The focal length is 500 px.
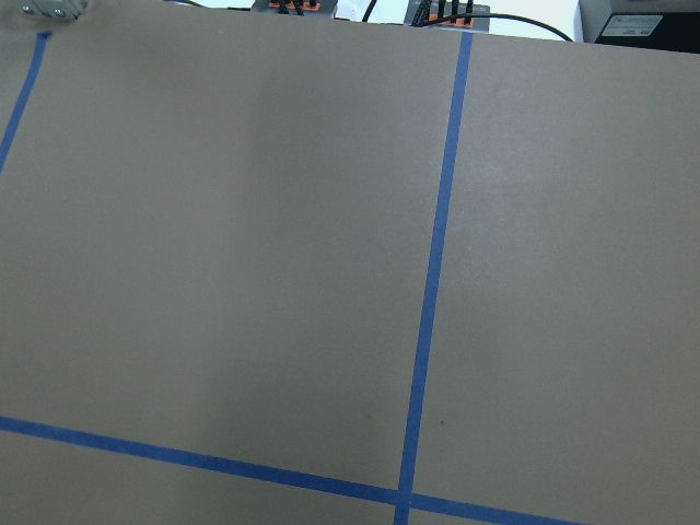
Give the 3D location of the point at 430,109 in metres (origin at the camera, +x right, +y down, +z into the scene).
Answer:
(0.070, -0.132, 0.443)

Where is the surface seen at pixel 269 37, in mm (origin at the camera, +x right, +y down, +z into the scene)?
(-76, -209, 473)

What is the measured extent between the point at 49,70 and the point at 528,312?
48.6 centimetres

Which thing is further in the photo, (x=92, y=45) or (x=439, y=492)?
(x=92, y=45)

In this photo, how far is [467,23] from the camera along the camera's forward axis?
542 mm

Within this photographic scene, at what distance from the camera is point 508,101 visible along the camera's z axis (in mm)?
440

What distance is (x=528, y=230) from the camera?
0.409 metres

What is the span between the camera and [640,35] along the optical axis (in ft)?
1.701

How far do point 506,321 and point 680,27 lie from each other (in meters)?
0.372

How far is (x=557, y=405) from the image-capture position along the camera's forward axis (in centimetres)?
37.2

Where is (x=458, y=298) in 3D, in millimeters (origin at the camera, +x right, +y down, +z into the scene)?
(86, 30, 398)

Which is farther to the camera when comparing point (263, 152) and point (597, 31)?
point (597, 31)

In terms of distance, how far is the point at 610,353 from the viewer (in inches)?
14.95

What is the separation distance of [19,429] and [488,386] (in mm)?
364

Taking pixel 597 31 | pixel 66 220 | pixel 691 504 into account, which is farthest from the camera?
pixel 597 31

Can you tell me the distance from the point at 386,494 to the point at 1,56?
1.744 feet

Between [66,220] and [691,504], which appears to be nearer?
[691,504]

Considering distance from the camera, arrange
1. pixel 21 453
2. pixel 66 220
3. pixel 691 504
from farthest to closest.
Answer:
pixel 66 220
pixel 21 453
pixel 691 504

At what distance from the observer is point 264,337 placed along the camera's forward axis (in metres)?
0.399

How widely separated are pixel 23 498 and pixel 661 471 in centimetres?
46.8

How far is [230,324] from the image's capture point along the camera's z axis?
403mm

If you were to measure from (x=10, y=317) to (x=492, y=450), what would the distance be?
1.307 ft

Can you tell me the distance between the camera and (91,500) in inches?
14.74
